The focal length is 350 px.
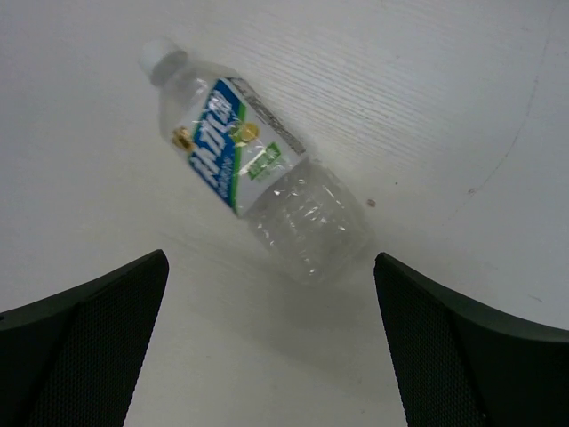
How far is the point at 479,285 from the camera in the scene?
0.267 m

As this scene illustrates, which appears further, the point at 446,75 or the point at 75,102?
the point at 75,102

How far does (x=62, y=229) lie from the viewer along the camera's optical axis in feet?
1.019

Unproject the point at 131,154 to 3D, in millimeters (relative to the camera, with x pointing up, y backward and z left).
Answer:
(54, -289, 128)

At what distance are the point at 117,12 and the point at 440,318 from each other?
1.028ft

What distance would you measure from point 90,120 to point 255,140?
0.170m

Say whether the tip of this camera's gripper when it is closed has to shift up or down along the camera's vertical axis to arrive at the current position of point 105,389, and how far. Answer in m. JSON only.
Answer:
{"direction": "down", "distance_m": 0.033}

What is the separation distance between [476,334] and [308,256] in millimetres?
214

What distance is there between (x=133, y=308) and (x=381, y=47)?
0.235m

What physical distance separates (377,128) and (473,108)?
6.8cm

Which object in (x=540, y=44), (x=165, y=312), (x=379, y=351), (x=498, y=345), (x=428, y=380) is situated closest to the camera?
(x=498, y=345)

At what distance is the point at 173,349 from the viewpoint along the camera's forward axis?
31.5 centimetres

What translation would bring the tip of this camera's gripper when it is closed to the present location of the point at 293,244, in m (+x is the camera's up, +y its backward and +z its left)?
(-0.004, -0.132, -0.014)

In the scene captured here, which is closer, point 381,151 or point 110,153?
point 381,151

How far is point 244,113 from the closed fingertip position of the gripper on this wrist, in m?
0.101

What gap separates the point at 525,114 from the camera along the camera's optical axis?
9.54 inches

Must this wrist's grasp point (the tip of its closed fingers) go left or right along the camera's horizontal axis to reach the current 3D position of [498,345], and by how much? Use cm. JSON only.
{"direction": "right", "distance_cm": 4.4}

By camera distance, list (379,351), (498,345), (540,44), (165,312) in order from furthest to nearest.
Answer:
(165,312) → (379,351) → (540,44) → (498,345)

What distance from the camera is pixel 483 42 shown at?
23.9 centimetres

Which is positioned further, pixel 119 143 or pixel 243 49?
pixel 119 143

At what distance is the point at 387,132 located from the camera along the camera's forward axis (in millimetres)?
257

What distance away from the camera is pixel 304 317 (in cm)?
29.1

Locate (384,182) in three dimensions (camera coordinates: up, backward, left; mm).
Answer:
(27, -263, -75)

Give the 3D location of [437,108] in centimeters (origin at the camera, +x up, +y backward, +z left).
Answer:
(8.0, -24.9, -11.0)

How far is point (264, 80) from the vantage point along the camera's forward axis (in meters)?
0.264

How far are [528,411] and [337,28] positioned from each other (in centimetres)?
25.6

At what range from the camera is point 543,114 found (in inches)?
9.49
